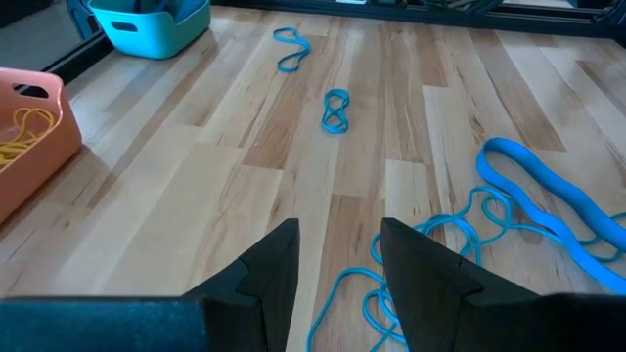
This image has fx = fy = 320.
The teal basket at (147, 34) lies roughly 386 mm from the fingertips.
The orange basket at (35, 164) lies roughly 257 mm from the fingertips.
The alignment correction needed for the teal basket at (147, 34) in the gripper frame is 211 mm left and 89 mm up.
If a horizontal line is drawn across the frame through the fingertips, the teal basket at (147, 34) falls above it.
